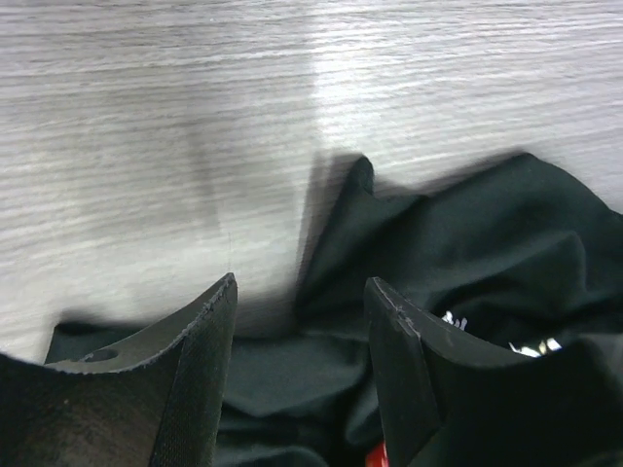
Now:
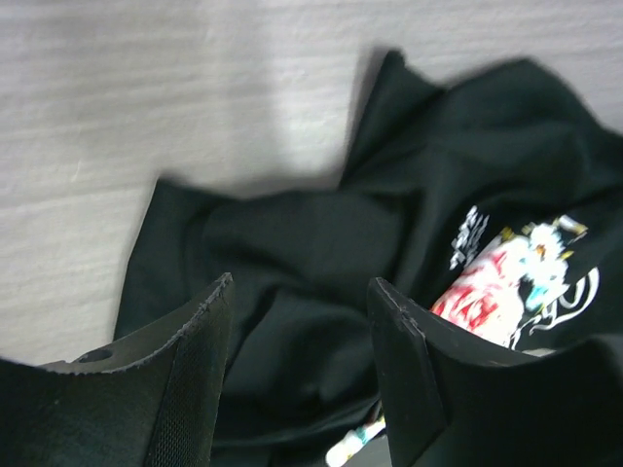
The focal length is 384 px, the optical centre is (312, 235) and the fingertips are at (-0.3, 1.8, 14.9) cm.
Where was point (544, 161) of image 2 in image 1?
[536, 267]
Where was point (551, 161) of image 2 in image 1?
[544, 268]
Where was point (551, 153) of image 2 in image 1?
[545, 260]
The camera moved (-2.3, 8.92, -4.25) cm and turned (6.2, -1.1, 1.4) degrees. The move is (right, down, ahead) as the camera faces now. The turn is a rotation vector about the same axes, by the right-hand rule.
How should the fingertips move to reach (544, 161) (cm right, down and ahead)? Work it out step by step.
Same point in image 1: (536, 267)
Lens distortion: small
With the camera's turn undone = (536, 267) rotated by (-6.2, 1.1, -1.4) degrees = (551, 304)
Parallax in y = 304 − 161 = 143 px
Pixels from centre = 304 − 235 = 69 px
Depth = (focal length × move down − pixels from centre × move ahead) ÷ parallax = (384 × 8.92 − 69 × (-4.25)) ÷ 143 = (3425.28 − (-293.25)) ÷ 143 = 3718.53 ÷ 143 = 26.0 cm
Right of the camera ≈ 15.9 cm
Down from the camera ≈ -5.1 cm
From the fingertips = (right, down, depth) − fingertips = (15.9, -5.1, 26.0) − (-0.3, 1.8, 14.9) = (16.2, -6.9, 11.1) cm
Is that point where the fingertips would close? no
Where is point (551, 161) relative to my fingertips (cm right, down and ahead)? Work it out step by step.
Same point in image 1: (544, 268)
Lens distortion: small
With the camera's turn undone = (544, 268) rotated by (-6.2, 1.1, -1.4) degrees = (559, 305)
Parallax in y = 305 − 161 = 144 px
Pixels from centre = 305 − 235 = 70 px
Depth = (focal length × move down − pixels from centre × move ahead) ÷ parallax = (384 × 8.92 − 70 × (-4.25)) ÷ 144 = (3425.28 − (-297.5)) ÷ 144 = 3722.78 ÷ 144 = 25.9 cm
Right of the camera ≈ 16.4 cm
Down from the camera ≈ -5.0 cm
From the fingertips = (right, down, depth) − fingertips = (16.4, -5.0, 25.9) − (-0.3, 1.8, 14.9) = (16.7, -6.8, 11.0) cm
Is that point where the fingertips would close? no
